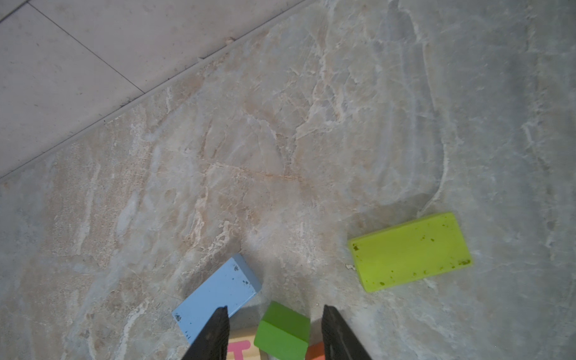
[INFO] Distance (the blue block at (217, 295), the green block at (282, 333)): 2.0 inches
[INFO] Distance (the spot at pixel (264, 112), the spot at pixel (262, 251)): 4.0 inches
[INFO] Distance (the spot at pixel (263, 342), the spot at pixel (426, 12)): 9.2 inches
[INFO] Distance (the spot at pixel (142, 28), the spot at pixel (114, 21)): 0.7 inches
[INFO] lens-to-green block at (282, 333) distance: 4.6 inches
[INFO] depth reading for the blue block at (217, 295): 5.5 inches
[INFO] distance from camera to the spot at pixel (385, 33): 6.6 inches
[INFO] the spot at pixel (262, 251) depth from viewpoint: 6.1 inches
